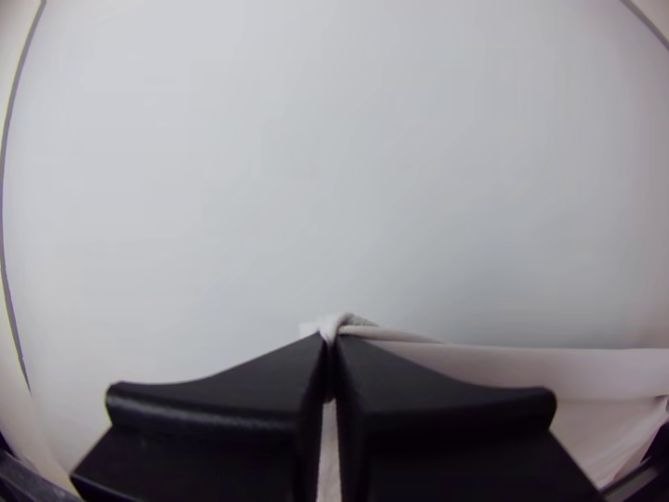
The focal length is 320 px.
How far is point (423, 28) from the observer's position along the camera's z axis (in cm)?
29.7

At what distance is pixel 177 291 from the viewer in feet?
1.217

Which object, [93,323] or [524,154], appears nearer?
[524,154]

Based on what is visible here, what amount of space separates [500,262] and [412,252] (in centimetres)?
11.1

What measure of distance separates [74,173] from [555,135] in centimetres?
65.7

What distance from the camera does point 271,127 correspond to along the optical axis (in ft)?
1.079

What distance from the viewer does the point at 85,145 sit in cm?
33.9

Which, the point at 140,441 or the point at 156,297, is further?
the point at 156,297

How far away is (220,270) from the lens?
1.188 ft

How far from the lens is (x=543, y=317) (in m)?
0.356

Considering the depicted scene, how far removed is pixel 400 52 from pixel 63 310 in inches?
24.80

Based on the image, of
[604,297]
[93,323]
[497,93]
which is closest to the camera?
[497,93]

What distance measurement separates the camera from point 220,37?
0.309 m

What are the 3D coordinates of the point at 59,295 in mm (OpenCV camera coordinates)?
(-463, 73, 388)

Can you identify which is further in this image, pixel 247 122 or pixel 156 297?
pixel 156 297

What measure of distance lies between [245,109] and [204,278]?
20.4 centimetres

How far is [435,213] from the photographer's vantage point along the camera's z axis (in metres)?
0.338

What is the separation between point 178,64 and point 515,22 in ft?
1.415

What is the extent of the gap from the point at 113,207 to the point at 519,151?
20.33 inches

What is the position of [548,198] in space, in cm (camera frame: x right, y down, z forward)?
(26.3, -6.5, 32.8)

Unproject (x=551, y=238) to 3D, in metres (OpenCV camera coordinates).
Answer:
(0.271, -0.016, 0.336)

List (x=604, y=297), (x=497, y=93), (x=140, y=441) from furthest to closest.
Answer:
(x=604, y=297) → (x=497, y=93) → (x=140, y=441)

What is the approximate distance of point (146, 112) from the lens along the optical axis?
329 millimetres
